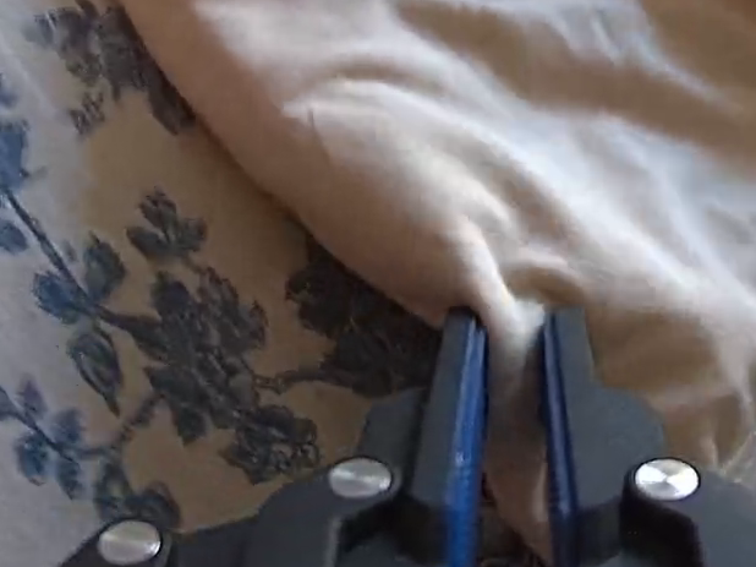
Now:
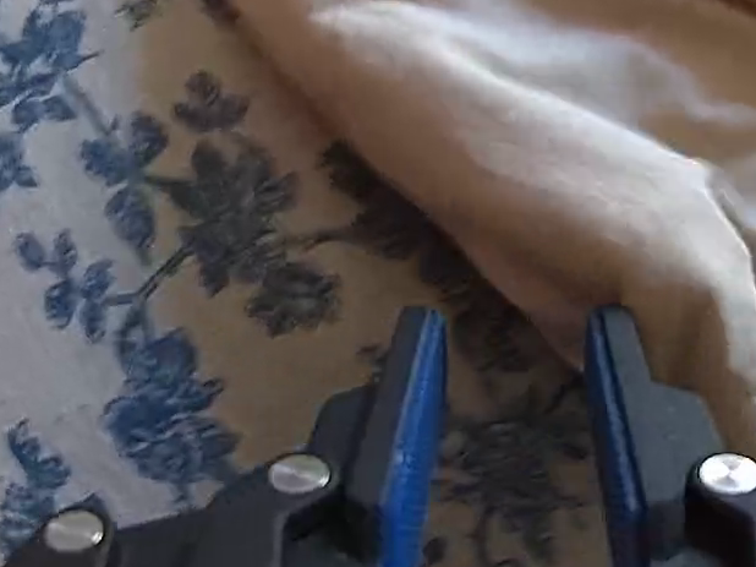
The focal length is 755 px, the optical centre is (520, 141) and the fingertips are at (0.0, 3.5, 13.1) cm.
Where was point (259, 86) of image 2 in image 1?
[217, 204]
